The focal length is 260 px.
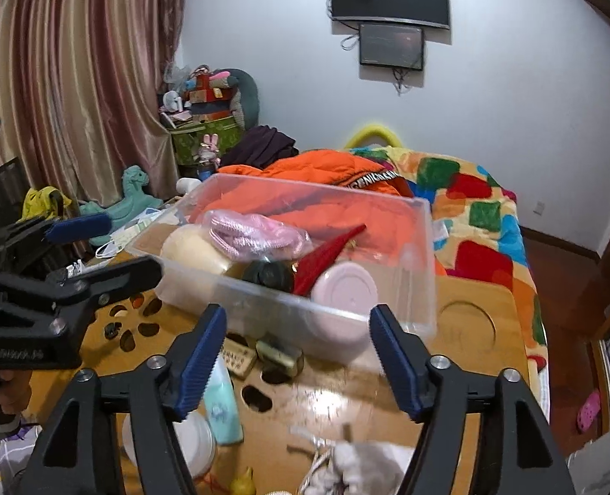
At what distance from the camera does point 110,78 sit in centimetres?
113.0

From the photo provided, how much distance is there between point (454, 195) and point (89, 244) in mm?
1973

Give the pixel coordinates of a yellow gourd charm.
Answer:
[241, 490]

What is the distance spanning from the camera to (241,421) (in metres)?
0.160

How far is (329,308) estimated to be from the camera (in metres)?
0.153

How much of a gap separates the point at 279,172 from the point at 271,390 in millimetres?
331

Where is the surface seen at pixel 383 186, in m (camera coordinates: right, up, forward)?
(0.136, 0.105, 0.436)

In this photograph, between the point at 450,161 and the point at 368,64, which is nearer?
the point at 450,161

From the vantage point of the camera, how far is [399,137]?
155.7 cm

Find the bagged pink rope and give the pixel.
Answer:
(253,233)

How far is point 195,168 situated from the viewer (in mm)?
1748

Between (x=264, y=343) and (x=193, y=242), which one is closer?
(x=264, y=343)

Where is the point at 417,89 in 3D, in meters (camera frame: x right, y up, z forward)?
(0.707, 0.974, 1.322)

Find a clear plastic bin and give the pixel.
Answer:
(421,259)

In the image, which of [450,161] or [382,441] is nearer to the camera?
[382,441]

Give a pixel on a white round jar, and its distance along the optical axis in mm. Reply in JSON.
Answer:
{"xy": [193, 439], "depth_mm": 123}

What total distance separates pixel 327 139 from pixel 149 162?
1.314 metres

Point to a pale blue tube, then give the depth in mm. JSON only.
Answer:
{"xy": [221, 405], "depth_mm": 154}

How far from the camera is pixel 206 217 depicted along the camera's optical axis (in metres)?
0.229

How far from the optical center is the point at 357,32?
1228 mm

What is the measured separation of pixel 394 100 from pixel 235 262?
1.657 m

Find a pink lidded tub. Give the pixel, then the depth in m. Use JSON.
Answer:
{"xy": [346, 289], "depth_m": 0.191}

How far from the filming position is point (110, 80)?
1.143 metres
